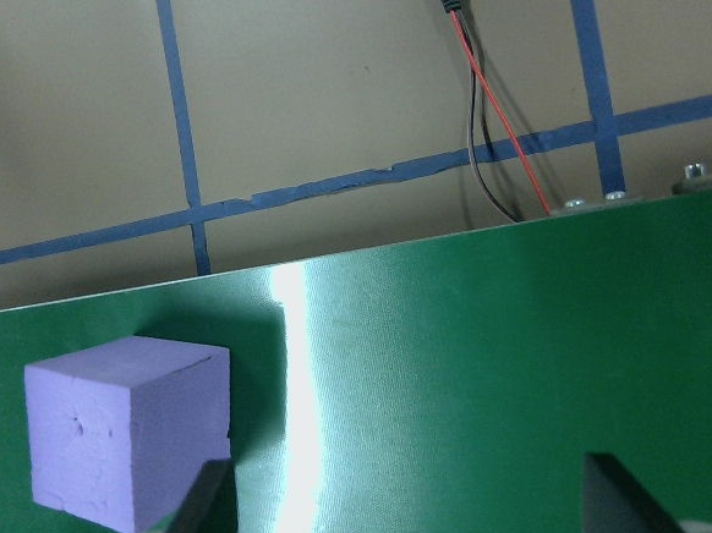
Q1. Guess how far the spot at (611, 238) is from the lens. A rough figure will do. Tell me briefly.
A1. Maybe 20 centimetres.

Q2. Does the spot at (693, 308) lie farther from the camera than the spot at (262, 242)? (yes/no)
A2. no

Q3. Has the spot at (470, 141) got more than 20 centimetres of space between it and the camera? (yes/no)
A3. yes

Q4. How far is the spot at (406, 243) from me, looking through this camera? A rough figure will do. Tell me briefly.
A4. It's about 23 centimetres away.

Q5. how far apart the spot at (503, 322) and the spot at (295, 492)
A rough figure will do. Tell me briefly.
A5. It comes to 12 centimetres.

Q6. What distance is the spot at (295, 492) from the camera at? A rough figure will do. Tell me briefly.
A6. Roughly 25 centimetres.

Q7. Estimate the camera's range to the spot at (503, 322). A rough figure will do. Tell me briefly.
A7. About 22 centimetres.

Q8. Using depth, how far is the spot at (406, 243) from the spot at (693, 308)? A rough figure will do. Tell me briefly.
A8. I'd say 11 centimetres.

